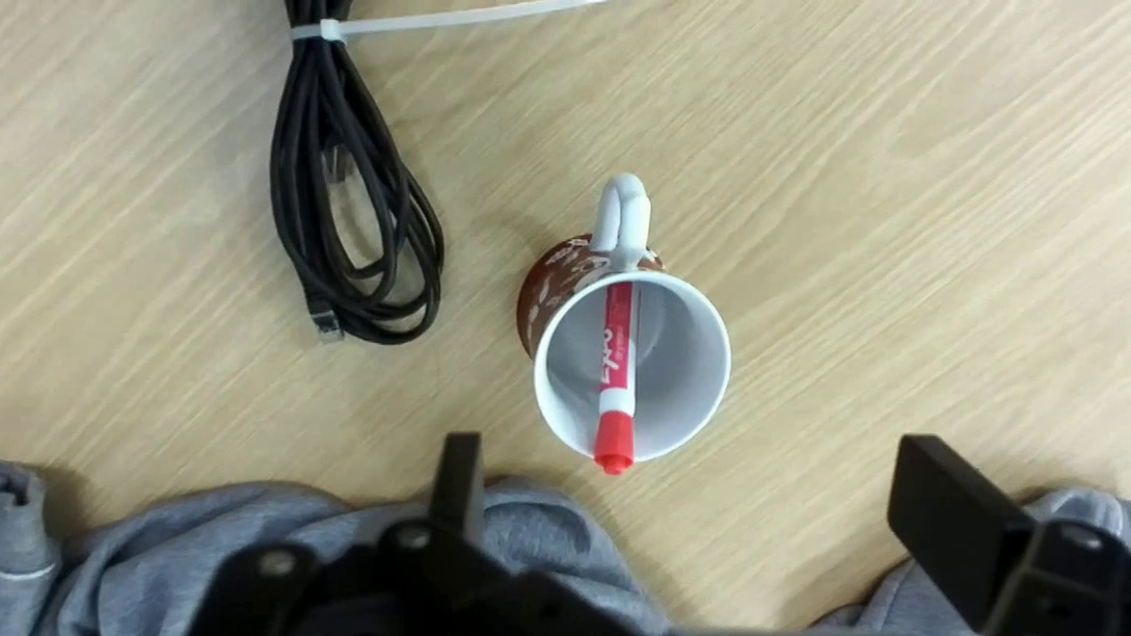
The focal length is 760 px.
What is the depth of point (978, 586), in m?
0.130
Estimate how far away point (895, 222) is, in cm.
43.2
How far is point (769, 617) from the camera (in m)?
0.533
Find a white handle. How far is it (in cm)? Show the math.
Position in the image: (621, 230)
Endpoints: (616, 270), (626, 173)
Apparent size = sqrt((626 - 616)^2 + (270 - 173)^2) = 98 px
Actual size ≈ 4.3 cm
Distance from the camera = focal length * actual size / apparent size = 760 * 4.3 / 98 = 33.3 cm
